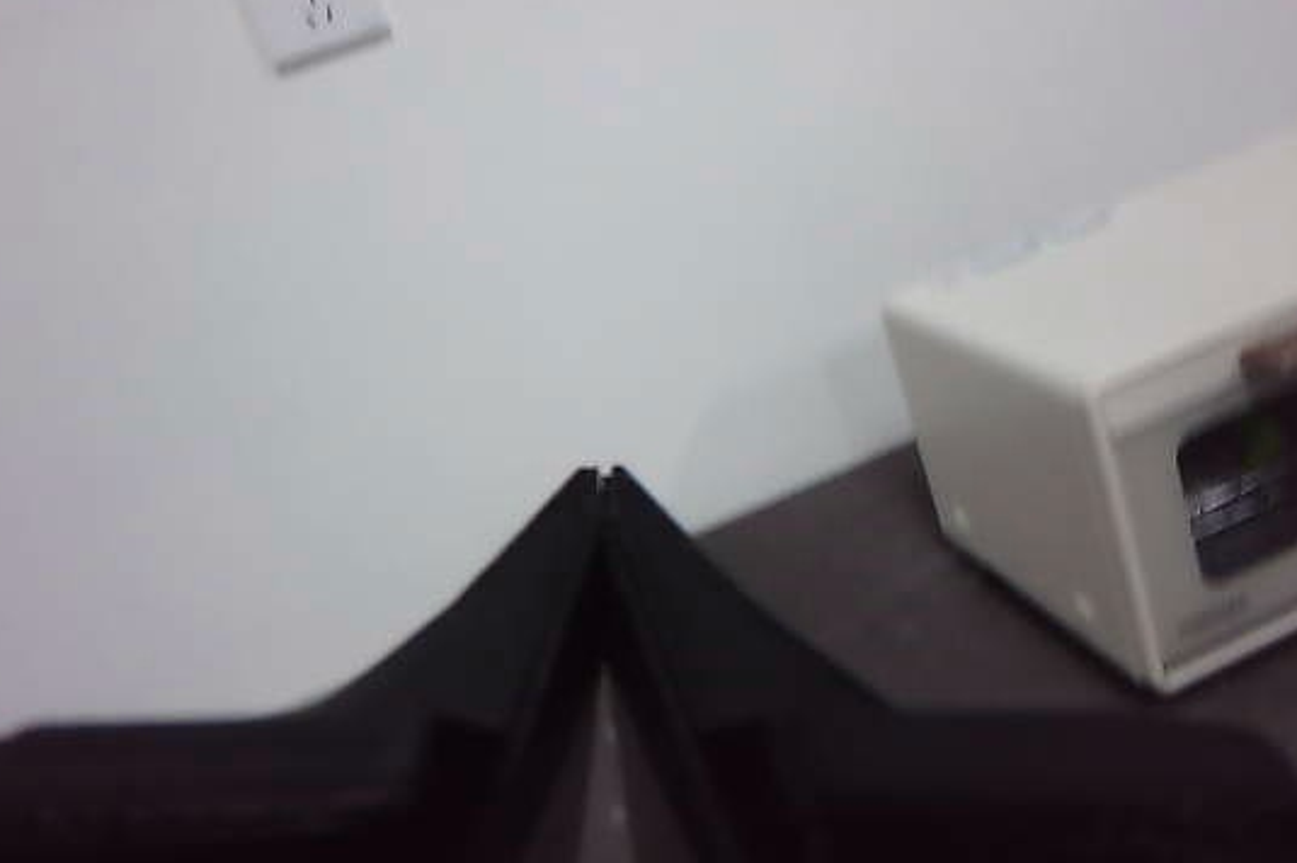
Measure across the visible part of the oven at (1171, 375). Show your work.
Actual size ≈ 24.9 cm
Edge pixels: (1106, 220), (1282, 638)
Size in the image = √((1282 − 1106)² + (638 − 220)²) = 454 px
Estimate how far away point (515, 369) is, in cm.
85.9
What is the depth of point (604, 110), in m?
0.836
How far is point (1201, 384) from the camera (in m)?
0.521
